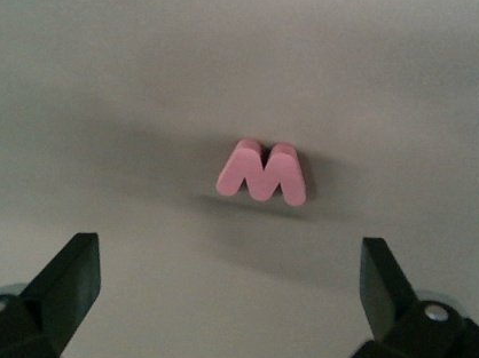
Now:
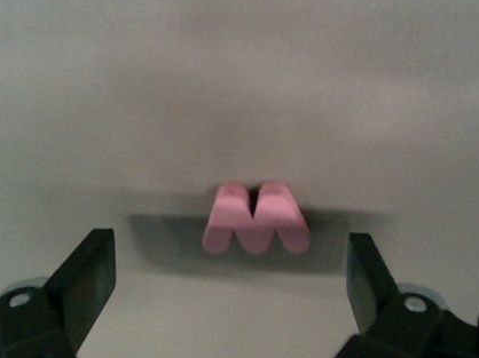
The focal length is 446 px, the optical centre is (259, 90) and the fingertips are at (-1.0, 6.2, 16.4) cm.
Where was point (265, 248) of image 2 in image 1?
[268, 197]
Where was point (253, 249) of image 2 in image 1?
[258, 196]
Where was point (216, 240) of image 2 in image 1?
[228, 184]
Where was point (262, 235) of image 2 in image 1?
[268, 185]
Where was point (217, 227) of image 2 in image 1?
[231, 172]
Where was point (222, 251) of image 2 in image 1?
[232, 193]
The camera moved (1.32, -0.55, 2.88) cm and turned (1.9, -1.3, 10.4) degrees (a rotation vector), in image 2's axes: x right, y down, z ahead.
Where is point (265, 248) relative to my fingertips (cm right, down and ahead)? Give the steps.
Same point in image 1: (268, 197)
Lens distortion: small
Corrected for the turn = (268, 197) rotated by (-1.9, 1.3, -10.4) degrees = (299, 208)
Parallax in y = 208 - 248 = -40 px
Pixels from centre = 208 - 90 = 118 px
Depth = (focal length * move down - pixels from centre * move ahead) / parallax = (446 * (-0.55) - 118 * 2.88) / (-40) = (-245.3 - 339.84) / (-40) = -585.14 / (-40) = 14.6 cm
Right of the camera = (x - centre x) * depth / focal length = (265 - 259) * 14.6 / 446 = 0.2 cm
Down from the camera = (y - centre y) * depth / focal length = (248 - 90) * 14.6 / 446 = 5.2 cm
From the fingertips = (right, down, depth) - fingertips = (0.2, 5.2, 14.6) - (-1.0, 6.2, 16.4) = (1.2, -1.0, -1.8) cm
Between the fingers? maybe
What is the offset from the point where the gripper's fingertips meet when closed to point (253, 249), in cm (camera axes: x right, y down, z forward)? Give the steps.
Same point in image 1: (258, 196)
Lens distortion: small
Corrected for the turn = (258, 196) rotated by (-1.9, 1.3, -10.4) degrees = (289, 209)
Parallax in y = 209 - 249 = -40 px
Pixels from centre = 209 - 90 = 119 px
Depth = (focal length * move down - pixels from centre * move ahead) / parallax = (446 * (-0.55) - 119 * 2.88) / (-40) = (-245.3 - 342.72) / (-40) = -588.02 / (-40) = 14.7 cm
Right of the camera = (x - centre x) * depth / focal length = (253 - 259) * 14.7 / 446 = -0.2 cm
Down from the camera = (y - centre y) * depth / focal length = (249 - 90) * 14.7 / 446 = 5.2 cm
From the fingertips = (right, down, depth) - fingertips = (-0.2, 5.2, 14.7) - (-1.0, 6.2, 16.4) = (0.8, -1.0, -1.7) cm
Between the fingers? maybe
